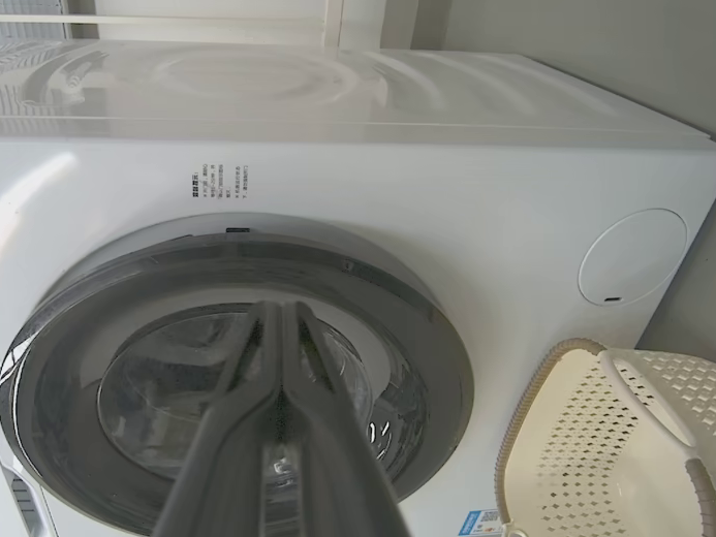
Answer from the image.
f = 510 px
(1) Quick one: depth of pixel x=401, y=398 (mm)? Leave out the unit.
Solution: 512
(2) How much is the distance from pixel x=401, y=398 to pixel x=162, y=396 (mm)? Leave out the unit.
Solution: 241
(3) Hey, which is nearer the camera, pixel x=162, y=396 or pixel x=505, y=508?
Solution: pixel x=162, y=396
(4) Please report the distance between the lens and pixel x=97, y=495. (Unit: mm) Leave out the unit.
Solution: 528
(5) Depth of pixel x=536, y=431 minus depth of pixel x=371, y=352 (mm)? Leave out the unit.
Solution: 132
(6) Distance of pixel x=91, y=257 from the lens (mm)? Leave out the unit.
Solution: 390
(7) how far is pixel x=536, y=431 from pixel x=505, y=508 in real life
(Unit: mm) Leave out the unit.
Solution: 98
